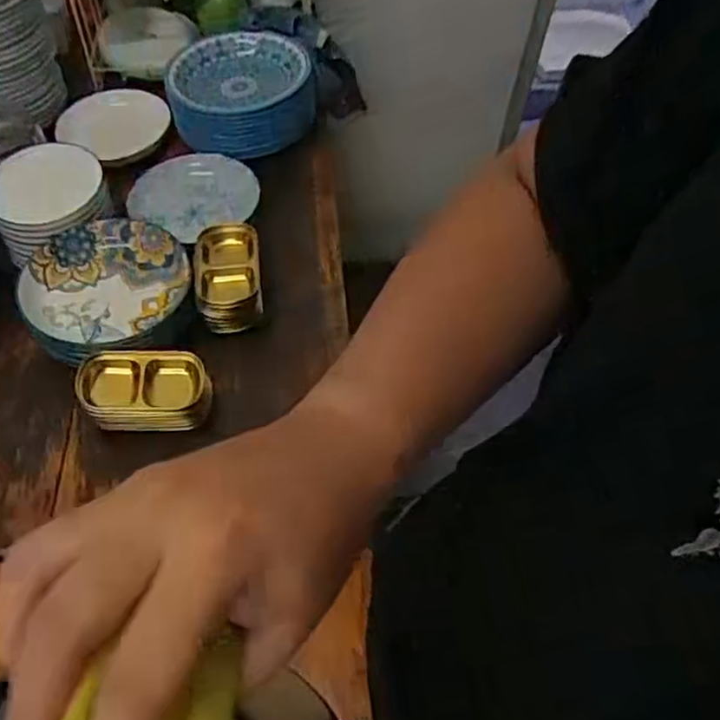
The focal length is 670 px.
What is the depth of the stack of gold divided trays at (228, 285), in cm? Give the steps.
Opposite edges: (223, 224), (231, 334)
Real size ≈ 15.4 cm
Apparent size = √((231 - 223)² + (334 - 224)²) = 110 px
Distance = focal length × real size / apparent size = 670 × 15.4 / 110 = 93.8 cm
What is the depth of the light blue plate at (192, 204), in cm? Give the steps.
Opposite edges: (132, 219), (252, 169)
Real size ≈ 20.7 cm
Apparent size = √((252 - 132)² + (219 - 169)²) = 130 px
Distance = focal length × real size / apparent size = 670 × 20.7 / 130 = 106.7 cm
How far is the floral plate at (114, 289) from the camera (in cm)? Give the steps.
Opposite edges: (16, 286), (192, 286)
Real size ≈ 24.3 cm
Apparent size = 192 - 16 = 176 px
Distance = focal length × real size / apparent size = 670 × 24.3 / 176 = 92.5 cm
